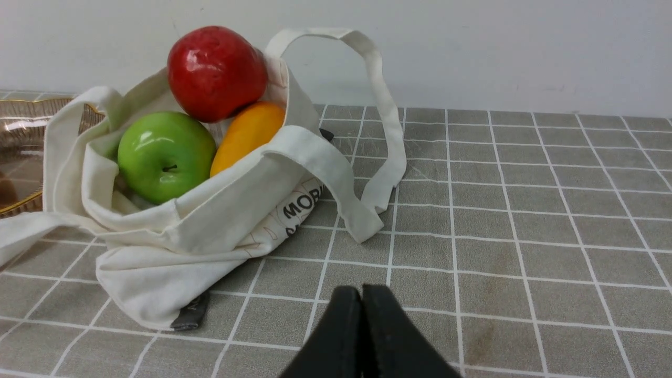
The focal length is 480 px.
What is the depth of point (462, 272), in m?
0.348
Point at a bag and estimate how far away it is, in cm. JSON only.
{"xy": [178, 242], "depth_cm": 32.1}
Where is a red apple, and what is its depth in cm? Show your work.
Location: (218, 76)
Endpoints: (174, 96), (254, 47)
Apparent size = √((254 − 174)² + (96 − 47)²) = 94 px
True size ≈ 8.0 cm
Distance = focal length × true size ÷ apparent size = 480 × 8.0 ÷ 94 = 40.9 cm
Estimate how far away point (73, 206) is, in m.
0.362
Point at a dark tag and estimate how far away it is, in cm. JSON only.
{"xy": [192, 313], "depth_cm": 31.6}
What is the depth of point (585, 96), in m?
0.545
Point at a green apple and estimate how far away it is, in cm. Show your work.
Location: (166, 151)
Endpoints: (124, 178), (205, 129)
Apparent size = √((205 − 124)² + (178 − 129)²) = 95 px
True size ≈ 7.6 cm
Distance = focal length × true size ÷ apparent size = 480 × 7.6 ÷ 95 = 38.4 cm
